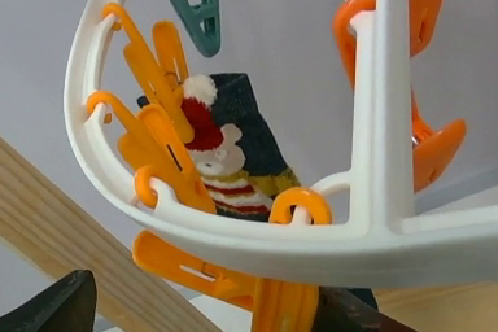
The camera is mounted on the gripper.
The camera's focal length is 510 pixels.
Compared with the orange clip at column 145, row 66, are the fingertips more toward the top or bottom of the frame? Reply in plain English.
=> The fingertips are closer to the bottom edge than the orange clip at column 145, row 66.
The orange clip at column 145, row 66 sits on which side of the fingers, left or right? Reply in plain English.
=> I'd say left.
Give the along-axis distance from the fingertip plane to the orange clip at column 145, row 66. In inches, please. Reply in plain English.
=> The orange clip at column 145, row 66: 4.6 inches.
